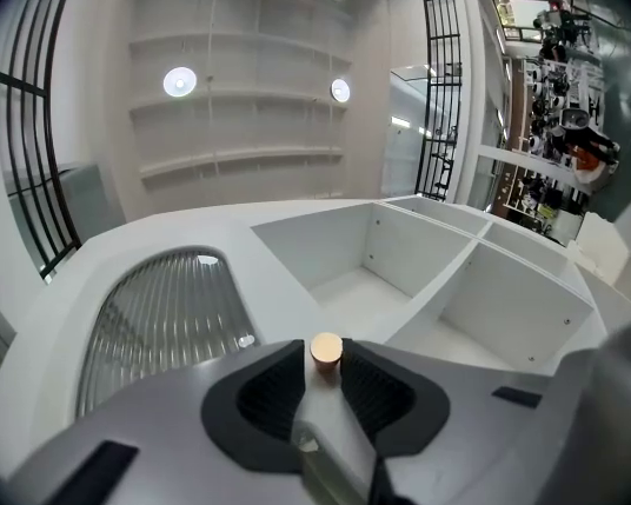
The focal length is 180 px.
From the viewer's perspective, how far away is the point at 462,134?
2.56 metres

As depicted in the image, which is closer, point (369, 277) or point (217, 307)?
point (217, 307)

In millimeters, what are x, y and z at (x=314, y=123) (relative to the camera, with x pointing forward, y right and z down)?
(4033, -32, -3368)

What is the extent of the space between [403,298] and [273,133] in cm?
450.2

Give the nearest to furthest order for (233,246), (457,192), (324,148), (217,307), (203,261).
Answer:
(217,307)
(203,261)
(233,246)
(457,192)
(324,148)

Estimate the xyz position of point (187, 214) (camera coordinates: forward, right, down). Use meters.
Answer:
(1.344, -1.107, -0.327)

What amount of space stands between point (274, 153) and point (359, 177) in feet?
8.61

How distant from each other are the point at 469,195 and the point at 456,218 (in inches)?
148.53

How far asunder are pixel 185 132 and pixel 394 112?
5253mm

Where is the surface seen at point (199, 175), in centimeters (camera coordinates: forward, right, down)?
(326.2, -247.7, -163.3)

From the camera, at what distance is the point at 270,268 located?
204 millimetres

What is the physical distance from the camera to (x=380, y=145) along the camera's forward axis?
426.3 centimetres

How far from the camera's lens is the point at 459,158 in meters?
2.80

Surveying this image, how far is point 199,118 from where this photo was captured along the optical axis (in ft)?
8.96

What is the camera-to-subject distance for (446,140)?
2975 mm

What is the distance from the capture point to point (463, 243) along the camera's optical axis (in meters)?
0.34

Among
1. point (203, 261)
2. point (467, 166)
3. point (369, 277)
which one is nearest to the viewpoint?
point (203, 261)

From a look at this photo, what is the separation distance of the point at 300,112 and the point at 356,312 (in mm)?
4901

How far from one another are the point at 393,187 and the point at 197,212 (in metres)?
5.67

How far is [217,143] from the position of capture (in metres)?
3.15

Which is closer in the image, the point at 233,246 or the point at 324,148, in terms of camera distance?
the point at 233,246

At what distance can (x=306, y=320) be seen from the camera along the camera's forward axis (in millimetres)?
140

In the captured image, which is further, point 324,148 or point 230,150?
point 324,148
